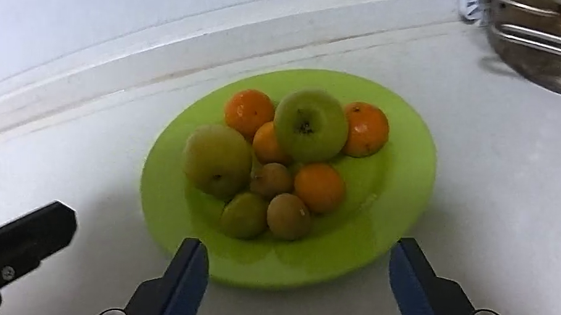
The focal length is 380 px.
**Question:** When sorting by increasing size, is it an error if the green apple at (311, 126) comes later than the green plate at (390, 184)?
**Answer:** yes

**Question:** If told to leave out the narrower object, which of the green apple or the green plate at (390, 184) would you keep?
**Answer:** the green plate

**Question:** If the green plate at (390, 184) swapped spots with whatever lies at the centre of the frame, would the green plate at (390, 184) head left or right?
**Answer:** left

